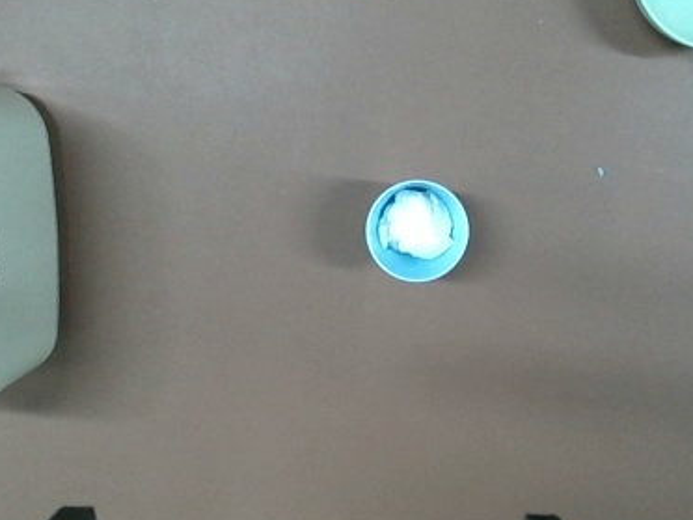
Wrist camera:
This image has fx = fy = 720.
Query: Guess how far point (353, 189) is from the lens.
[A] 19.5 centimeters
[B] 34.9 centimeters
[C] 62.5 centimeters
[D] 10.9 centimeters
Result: C
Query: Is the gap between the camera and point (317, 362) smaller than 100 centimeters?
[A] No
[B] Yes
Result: B
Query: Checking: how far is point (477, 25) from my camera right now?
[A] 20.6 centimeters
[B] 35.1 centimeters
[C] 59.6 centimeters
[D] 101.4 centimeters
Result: C
